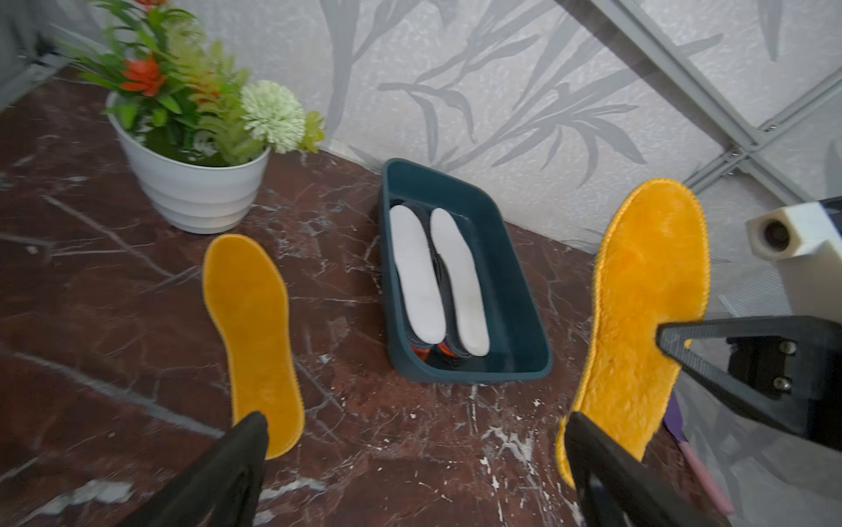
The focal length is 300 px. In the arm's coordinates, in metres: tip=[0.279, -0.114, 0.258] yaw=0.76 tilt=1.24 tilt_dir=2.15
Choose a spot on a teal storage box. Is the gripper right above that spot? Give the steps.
Teal storage box: at (519, 359)
Spot straight below the gripper: (285, 499)
Error right in the image ≈ 0.293 m
Error up in the image ≈ 0.172 m
Image right, in the arm's axes = (cos(yaw), sin(yaw)) = (cos(0.76), sin(0.76)) = (0.725, 0.689)
Image up, in the arm's axes = (-sin(yaw), cos(yaw)) = (-0.689, 0.725)
Move = error right × image right + error up × image up = 0.293 × (0.725, 0.689) + 0.172 × (-0.689, 0.725) = (0.094, 0.327) m
New position = tip + move = (0.279, -0.114) + (0.094, 0.327) = (0.373, 0.213) m
Length of the move = √(0.094² + 0.327²) = 0.340 m
Lined up (within 0.02 m)? 0.340 ≥ 0.02, so no
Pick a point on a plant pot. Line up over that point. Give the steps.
Plant pot: at (203, 198)
Spot straight below the gripper: (285, 499)
Error right in the image ≈ -0.153 m
Error up in the image ≈ 0.213 m
Image right, in the arm's axes = (cos(yaw), sin(yaw)) = (cos(0.76), sin(0.76)) = (0.725, 0.689)
Image up, in the arm's axes = (-sin(yaw), cos(yaw)) = (-0.689, 0.725)
Move = error right × image right + error up × image up = -0.153 × (0.725, 0.689) + 0.213 × (-0.689, 0.725) = (-0.258, 0.049) m
New position = tip + move = (0.279, -0.114) + (-0.258, 0.049) = (0.021, -0.065) m
Length of the move = √((-0.258)² + 0.049²) = 0.263 m
Lined up before the move (within 0.02 m)? 0.263 ≥ 0.02, so no
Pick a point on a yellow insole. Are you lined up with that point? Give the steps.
Yellow insole: at (247, 301)
Spot straight below the gripper: (285, 499)
Error right in the image ≈ -0.089 m
Error up in the image ≈ 0.160 m
Image right, in the arm's axes = (cos(yaw), sin(yaw)) = (cos(0.76), sin(0.76)) = (0.725, 0.689)
Image up, in the arm's axes = (-sin(yaw), cos(yaw)) = (-0.689, 0.725)
Move = error right × image right + error up × image up = -0.089 × (0.725, 0.689) + 0.160 × (-0.689, 0.725) = (-0.175, 0.055) m
New position = tip + move = (0.279, -0.114) + (-0.175, 0.055) = (0.104, -0.059) m
Length of the move = √((-0.175)² + 0.055²) = 0.183 m
Lined up (within 0.02 m)? 0.183 ≥ 0.02, so no
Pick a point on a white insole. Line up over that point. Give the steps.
White insole: at (448, 240)
Spot straight below the gripper: (285, 499)
Error right in the image ≈ 0.152 m
Error up in the image ≈ 0.315 m
Image right, in the arm's axes = (cos(yaw), sin(yaw)) = (cos(0.76), sin(0.76)) = (0.725, 0.689)
Image up, in the arm's axes = (-sin(yaw), cos(yaw)) = (-0.689, 0.725)
Move = error right × image right + error up × image up = 0.152 × (0.725, 0.689) + 0.315 × (-0.689, 0.725) = (-0.107, 0.333) m
New position = tip + move = (0.279, -0.114) + (-0.107, 0.333) = (0.172, 0.219) m
Length of the move = √((-0.107)² + 0.333²) = 0.350 m
Lined up before the move (within 0.02 m)? 0.350 ≥ 0.02, so no
